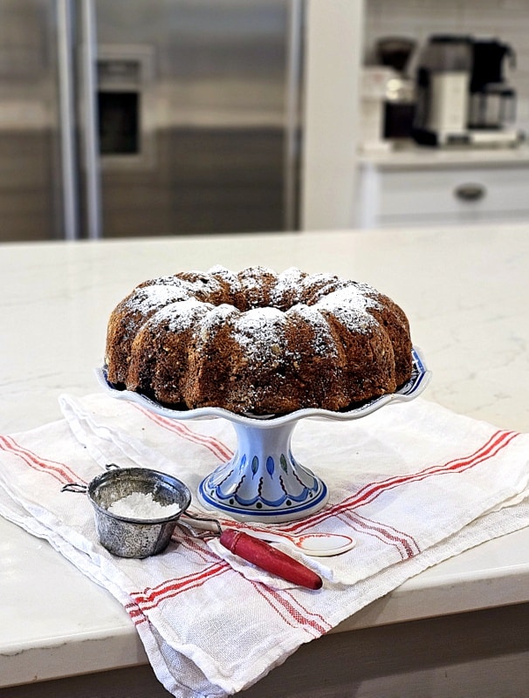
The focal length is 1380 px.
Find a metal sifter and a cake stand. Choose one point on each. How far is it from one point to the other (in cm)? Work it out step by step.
Metal sifter: pixel (164, 528), depth: about 108.7 cm
Cake stand: pixel (269, 455), depth: about 119.3 cm
Offset in the image plane: about 9.7 cm
Depth offset = 119.3 - 108.7 = 10.6 cm
Distance = sqrt(offset in the image plane^2 + depth offset^2) = sqrt(9.7^2 + 10.6^2) = 14.4 cm
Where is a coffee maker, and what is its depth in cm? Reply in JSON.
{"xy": [443, 91], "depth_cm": 392.9}
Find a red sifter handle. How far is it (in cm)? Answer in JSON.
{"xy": [269, 558], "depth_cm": 106.9}
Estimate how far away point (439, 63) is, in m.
4.004
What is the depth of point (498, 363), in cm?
160.2
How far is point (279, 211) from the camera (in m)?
3.493
